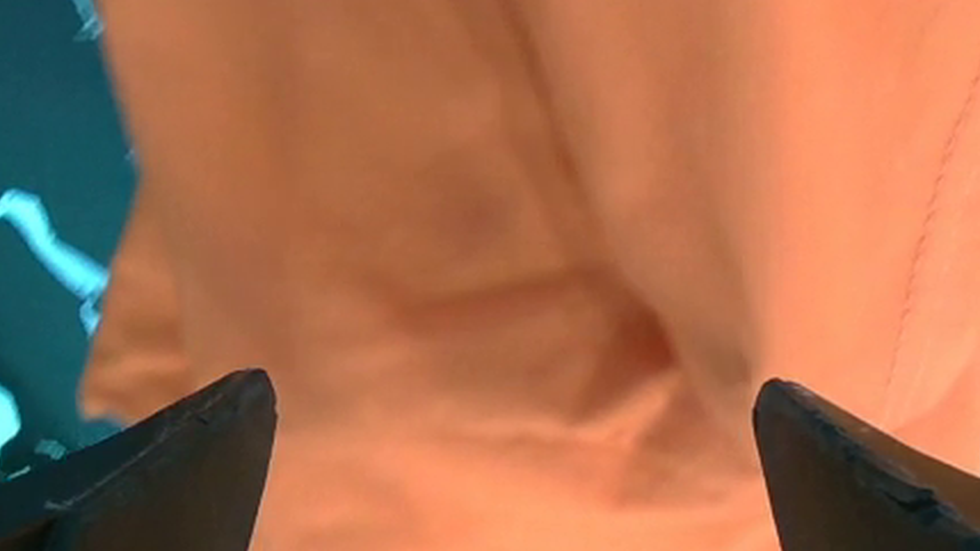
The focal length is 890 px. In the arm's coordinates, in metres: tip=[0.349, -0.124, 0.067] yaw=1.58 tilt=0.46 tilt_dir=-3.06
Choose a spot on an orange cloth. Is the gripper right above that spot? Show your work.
Orange cloth: pixel (585, 85)
Where the gripper would land: (520, 339)
Gap right in the image ≈ 0.009 m
Gap up in the image ≈ 0.051 m
Image right, in the arm's axes = (cos(yaw), sin(yaw)) = (cos(1.58), sin(1.58)) = (-0.009, 1.000)
Image up, in the arm's axes = (-sin(yaw), cos(yaw)) = (-1.000, -0.009)
Move = gap right × image right + gap up × image up = 0.009 × (-0.009, 1.000) + 0.051 × (-1.000, -0.009) = (-0.051, 0.009) m
New position = tip + move = (0.349, -0.124) + (-0.051, 0.009) = (0.298, -0.115) m
Distance to move = √((-0.051)² + 0.009²) = 0.052 m
Lined up (within 0.02 m)? 0.052 ≥ 0.02, so no
